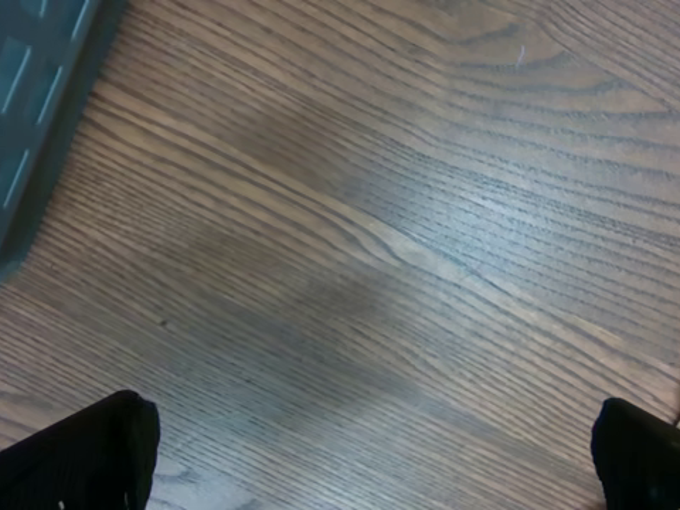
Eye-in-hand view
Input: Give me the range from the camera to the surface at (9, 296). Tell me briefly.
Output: The depth is 24.5 centimeters.
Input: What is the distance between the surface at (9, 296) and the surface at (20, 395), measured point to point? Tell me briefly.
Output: 5.2 centimeters or so.
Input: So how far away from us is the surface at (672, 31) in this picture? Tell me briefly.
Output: It's 22.8 centimeters away.
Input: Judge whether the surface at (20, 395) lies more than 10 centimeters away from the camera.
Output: Yes.
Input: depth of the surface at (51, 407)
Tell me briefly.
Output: About 24.8 centimeters.
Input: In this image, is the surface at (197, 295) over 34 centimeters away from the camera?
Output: No.
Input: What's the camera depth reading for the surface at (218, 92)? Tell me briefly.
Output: 23.6 centimeters, roughly.
